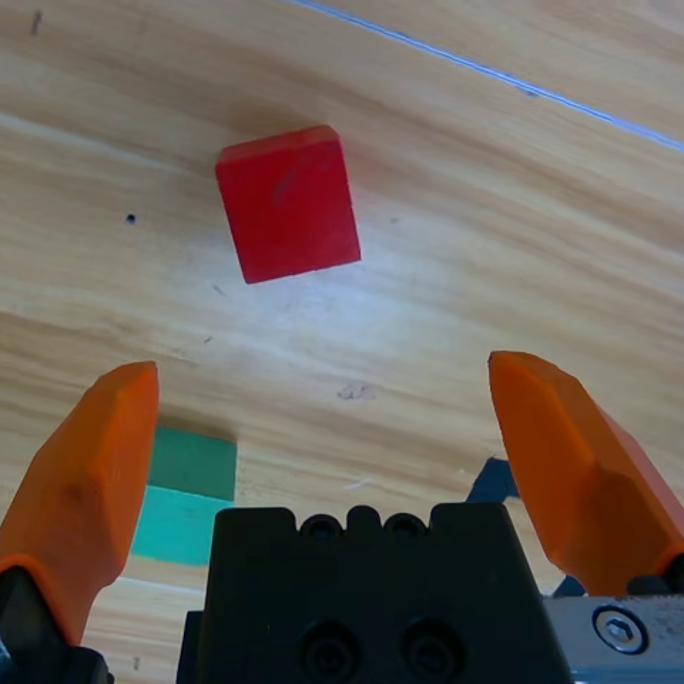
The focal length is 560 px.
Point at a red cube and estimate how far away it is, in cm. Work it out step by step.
Location: (287, 205)
Edges: (228, 218), (349, 190)
Span in the image = √((349 - 228)² + (218 - 190)²) = 124 px
Physical span ≈ 3.9 cm
Distance from the camera = focal length · physical span / span in the image = 560 · 3.9 / 124 = 17.6 cm
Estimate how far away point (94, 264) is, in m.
0.22
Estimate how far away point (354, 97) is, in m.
0.20
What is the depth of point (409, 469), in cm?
27.6
